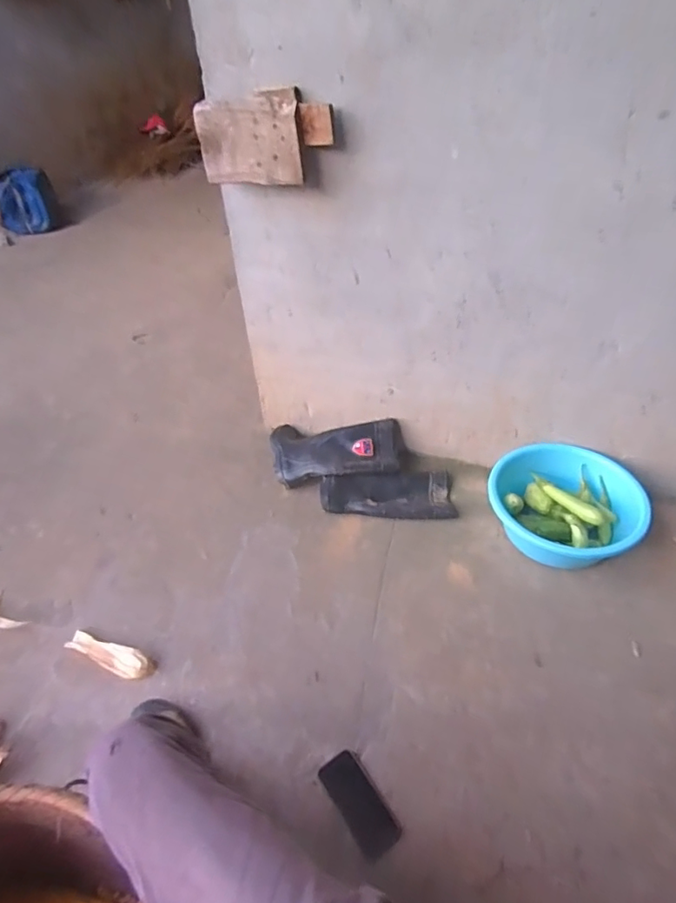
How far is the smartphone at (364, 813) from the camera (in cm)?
91.7
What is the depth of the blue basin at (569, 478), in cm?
128.1
